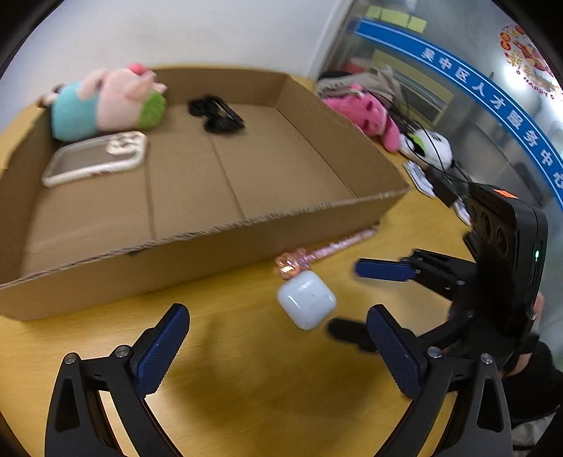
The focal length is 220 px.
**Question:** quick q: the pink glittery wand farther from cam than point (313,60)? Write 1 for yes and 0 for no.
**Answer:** 0

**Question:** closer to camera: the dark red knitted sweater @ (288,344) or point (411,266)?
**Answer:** I don't see the dark red knitted sweater anywhere in the frame.

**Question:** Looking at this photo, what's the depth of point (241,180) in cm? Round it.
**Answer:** 23 centimeters

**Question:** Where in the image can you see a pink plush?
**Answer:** (366,114)

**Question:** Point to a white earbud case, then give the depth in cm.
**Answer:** (305,301), 16 centimeters

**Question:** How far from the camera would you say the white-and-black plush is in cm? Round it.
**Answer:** 46 centimeters

